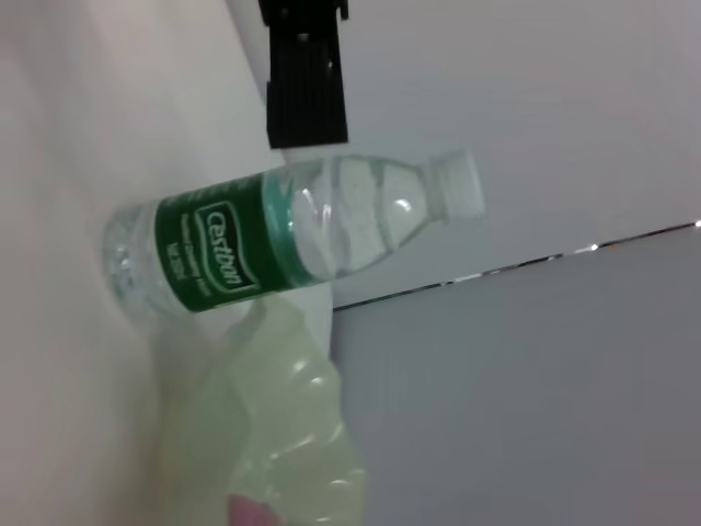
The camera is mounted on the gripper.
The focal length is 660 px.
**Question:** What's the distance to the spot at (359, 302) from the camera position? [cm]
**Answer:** About 83 centimetres from the camera.

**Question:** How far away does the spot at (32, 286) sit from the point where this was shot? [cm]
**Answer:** It's roughly 26 centimetres from the lens.

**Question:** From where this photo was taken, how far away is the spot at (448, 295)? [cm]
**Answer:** Roughly 79 centimetres.

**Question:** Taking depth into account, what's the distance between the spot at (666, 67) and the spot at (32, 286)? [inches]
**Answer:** I get 26 inches.

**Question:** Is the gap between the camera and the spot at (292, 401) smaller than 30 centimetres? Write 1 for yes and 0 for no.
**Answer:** 0

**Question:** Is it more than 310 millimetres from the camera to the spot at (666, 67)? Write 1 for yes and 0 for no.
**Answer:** 1

